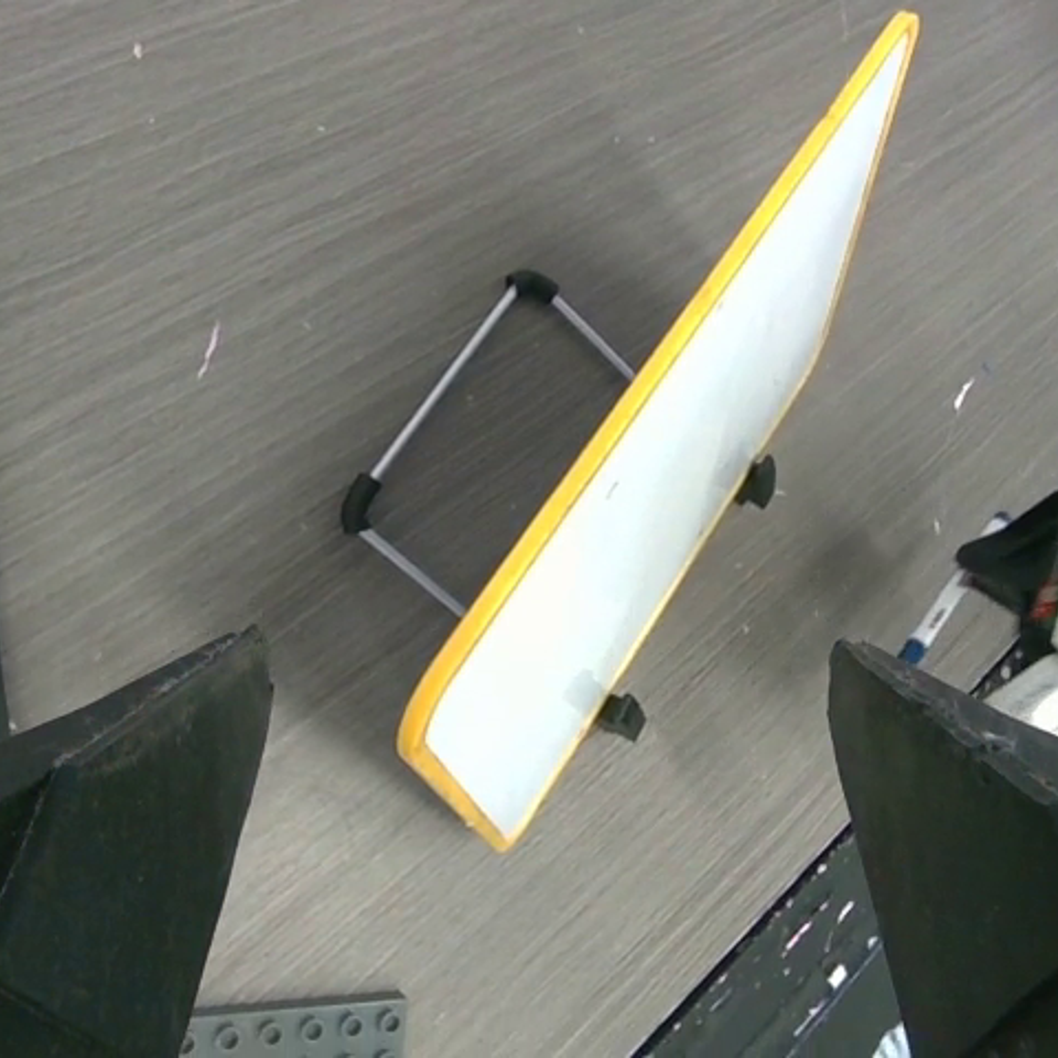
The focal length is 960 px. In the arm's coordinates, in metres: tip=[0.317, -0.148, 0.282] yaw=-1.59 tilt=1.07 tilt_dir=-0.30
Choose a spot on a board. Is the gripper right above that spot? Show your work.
Board: pixel (505, 677)
Going straight down, the gripper lands at: (254, 657)
Offset right in the picture ≈ 0.044 m
Offset up in the picture ≈ -0.006 m
Picture right, in the arm's axes = (cos(yaw), sin(yaw)) = (cos(-1.59), sin(-1.59)) = (-0.019, -1.000)
Picture up, in the arm's axes = (-sin(yaw), cos(yaw)) = (1.000, -0.019)
Move = offset right × picture right + offset up × picture up = 0.044 × (-0.019, -1.000) + (-0.006) × (1.000, -0.019) = (-0.007, -0.044) m
New position = tip + move = (0.317, -0.148) + (-0.007, -0.044) = (0.310, -0.192) m
Distance to move = √((-0.007)² + (-0.044)²) = 0.045 m
Lined up (within 0.02 m)? 0.045 ≥ 0.02, so no
